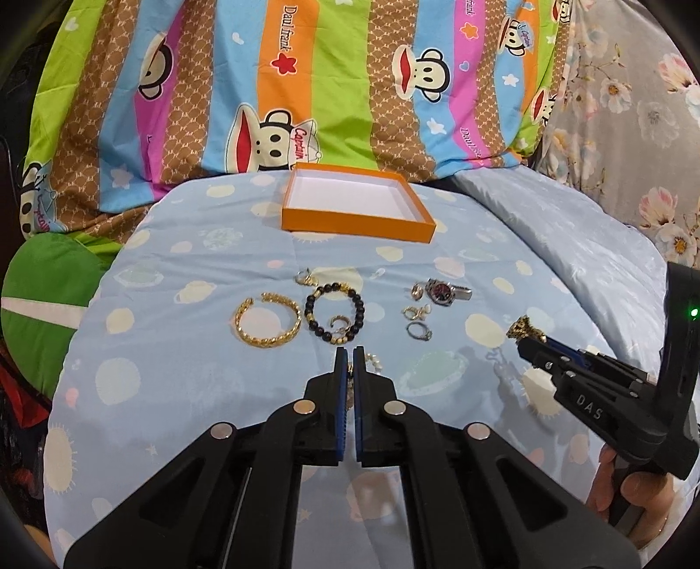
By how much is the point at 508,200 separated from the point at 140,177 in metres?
0.85

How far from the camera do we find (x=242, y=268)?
273 mm

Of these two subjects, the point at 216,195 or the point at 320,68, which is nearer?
the point at 216,195

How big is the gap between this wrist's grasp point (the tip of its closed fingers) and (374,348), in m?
0.10

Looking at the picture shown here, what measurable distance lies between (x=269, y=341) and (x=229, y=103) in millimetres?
542

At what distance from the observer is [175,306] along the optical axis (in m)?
0.22

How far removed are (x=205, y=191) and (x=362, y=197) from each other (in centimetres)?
27.7

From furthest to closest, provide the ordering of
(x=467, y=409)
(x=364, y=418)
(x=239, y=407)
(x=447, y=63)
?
(x=447, y=63), (x=467, y=409), (x=239, y=407), (x=364, y=418)

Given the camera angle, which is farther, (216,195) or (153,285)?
(216,195)

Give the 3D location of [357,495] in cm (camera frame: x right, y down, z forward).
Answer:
(0.5, 13.6, 13.4)

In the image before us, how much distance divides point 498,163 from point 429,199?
1.542ft

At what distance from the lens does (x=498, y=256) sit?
0.38 m

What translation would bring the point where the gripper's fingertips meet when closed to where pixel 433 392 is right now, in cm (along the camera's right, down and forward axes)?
(6.8, 5.3, 6.8)

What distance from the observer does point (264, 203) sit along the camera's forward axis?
0.39m

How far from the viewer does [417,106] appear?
616mm

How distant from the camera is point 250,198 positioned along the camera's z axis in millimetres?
395

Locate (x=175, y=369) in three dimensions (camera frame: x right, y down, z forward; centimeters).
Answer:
(-14.0, 6.8, 17.6)

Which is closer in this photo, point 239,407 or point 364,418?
point 364,418

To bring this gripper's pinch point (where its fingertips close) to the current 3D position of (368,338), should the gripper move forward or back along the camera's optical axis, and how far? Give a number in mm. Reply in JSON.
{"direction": "forward", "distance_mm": 102}

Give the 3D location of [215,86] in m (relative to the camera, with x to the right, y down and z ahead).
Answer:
(-0.303, -0.449, 0.430)

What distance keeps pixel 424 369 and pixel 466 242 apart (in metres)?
0.26

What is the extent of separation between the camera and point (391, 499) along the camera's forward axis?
134 mm

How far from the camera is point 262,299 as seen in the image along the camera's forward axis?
0.812ft

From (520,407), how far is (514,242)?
0.35 meters

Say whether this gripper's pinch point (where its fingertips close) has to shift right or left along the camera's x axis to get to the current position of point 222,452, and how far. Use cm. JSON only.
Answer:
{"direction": "left", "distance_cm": 3.3}

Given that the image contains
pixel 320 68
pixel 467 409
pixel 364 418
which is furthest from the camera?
pixel 320 68

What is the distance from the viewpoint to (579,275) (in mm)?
336
